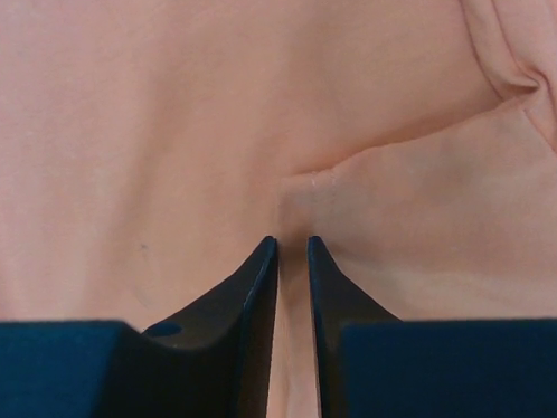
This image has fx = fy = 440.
Of pixel <97, 252> and pixel <266, 328>, the camera is farther from pixel <97, 252>.
Seen from the camera, pixel <500, 301> lies at a depth of 5.8 inches.
The depth offset of pixel <46, 268> relative to pixel <218, 407> is 5.3 inches.
Measured in 3D, the distance from pixel <46, 268> to pixel <299, 309> is 4.3 inches.
The image puts pixel <299, 309> at a depth of 6.8 inches.
